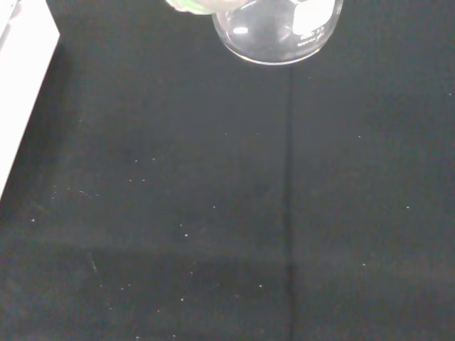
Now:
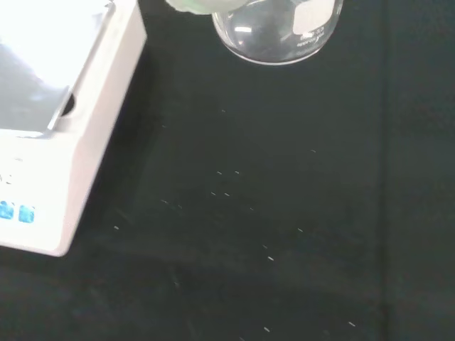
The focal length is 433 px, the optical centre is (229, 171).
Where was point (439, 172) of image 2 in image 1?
[336, 144]
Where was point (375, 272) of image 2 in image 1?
[281, 237]
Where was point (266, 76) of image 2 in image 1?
[177, 67]
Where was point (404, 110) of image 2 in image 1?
[305, 90]
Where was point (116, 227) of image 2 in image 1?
[32, 220]
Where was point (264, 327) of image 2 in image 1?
[180, 298]
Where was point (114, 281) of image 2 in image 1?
[32, 271]
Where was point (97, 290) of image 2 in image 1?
[14, 280]
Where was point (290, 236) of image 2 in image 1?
[203, 212]
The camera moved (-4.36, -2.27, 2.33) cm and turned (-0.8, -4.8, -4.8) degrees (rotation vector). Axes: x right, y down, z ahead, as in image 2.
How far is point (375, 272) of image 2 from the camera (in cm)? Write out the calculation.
Same point in image 1: (281, 237)
Lens distortion: small
Corrected for the turn = (281, 237) rotated by (0.8, 4.8, 4.8) degrees = (313, 237)
Shift in x = 313 - 375 = -62 px
Pixels from centre = 313 - 229 = 84 px
Depth = (focal length × move right - pixels from centre × move ahead) / shift = (433 × (-4.36) - 84 × 2.33) / (-62) = (-1887.88 - 195.72) / (-62) = -2083.6 / (-62) = 33.6 cm
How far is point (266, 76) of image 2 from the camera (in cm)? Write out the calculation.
Same point in image 1: (177, 67)
Lens distortion: small
Corrected for the turn = (177, 67) rotated by (0.8, 4.8, 4.8) degrees = (222, 59)
Shift in x = 222 - 266 = -44 px
Pixels from centre = 222 - 229 = -7 px
Depth = (focal length × move right - pixels from centre × move ahead) / shift = (433 × (-4.36) - (-7) × 2.33) / (-44) = (-1887.88 - (-16.31)) / (-44) = -1871.57 / (-44) = 42.5 cm
